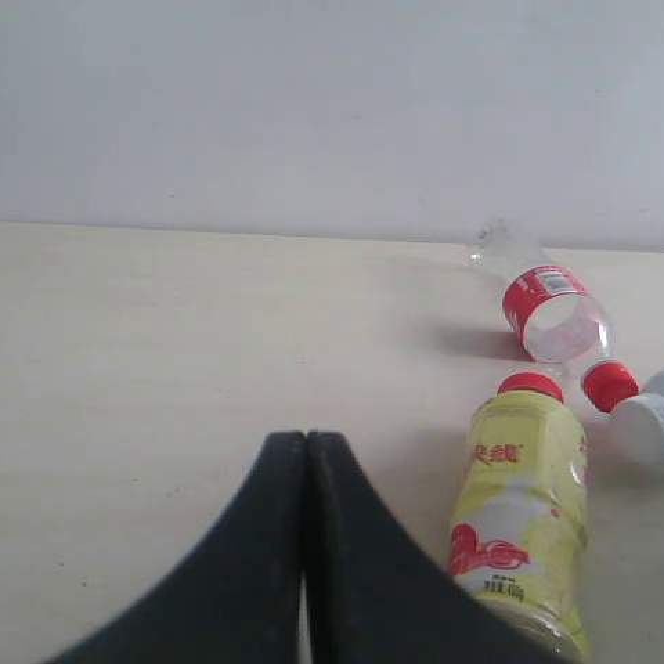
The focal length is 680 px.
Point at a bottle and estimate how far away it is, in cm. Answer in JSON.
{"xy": [520, 508], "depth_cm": 31.1}
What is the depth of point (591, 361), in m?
0.50
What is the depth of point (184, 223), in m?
0.68
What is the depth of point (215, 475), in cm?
39.2
